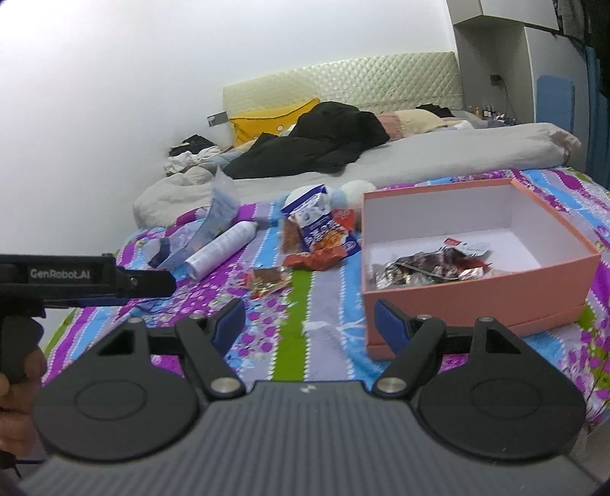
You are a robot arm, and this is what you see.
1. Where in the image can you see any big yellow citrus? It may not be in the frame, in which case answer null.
null
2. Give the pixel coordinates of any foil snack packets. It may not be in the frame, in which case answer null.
(427,269)
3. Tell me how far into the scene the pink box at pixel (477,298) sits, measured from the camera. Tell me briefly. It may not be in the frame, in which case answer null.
It's 261 mm away.
